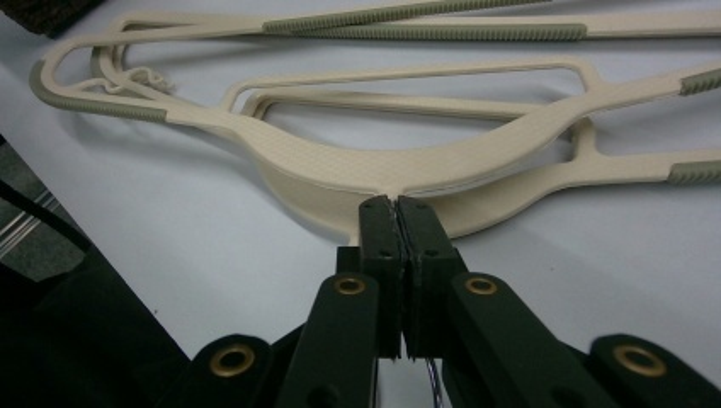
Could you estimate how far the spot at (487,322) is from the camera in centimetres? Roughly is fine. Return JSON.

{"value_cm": 6}

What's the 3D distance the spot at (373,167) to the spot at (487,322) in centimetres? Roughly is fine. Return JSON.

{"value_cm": 6}

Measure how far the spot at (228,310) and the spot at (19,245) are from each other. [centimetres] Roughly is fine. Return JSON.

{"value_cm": 117}

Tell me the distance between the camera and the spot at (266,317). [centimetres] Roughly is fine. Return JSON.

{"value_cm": 14}

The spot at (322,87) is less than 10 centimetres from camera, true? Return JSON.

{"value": false}

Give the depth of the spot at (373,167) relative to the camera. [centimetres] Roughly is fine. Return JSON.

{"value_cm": 11}

